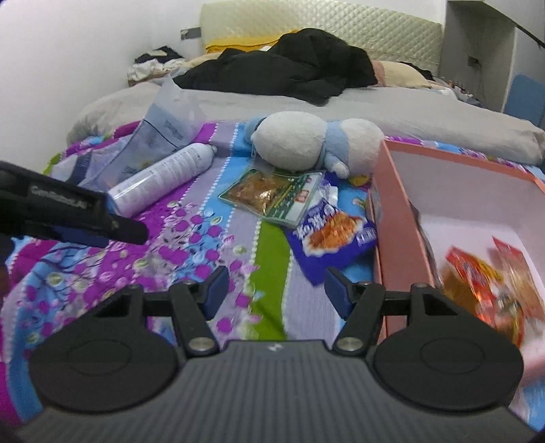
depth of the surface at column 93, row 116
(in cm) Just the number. 60
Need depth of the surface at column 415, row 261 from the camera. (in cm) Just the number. 17
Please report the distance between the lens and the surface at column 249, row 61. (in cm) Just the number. 65
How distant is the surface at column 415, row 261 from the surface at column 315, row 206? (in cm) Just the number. 19
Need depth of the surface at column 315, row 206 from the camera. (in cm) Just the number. 34
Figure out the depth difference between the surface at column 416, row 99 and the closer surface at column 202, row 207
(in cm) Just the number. 32
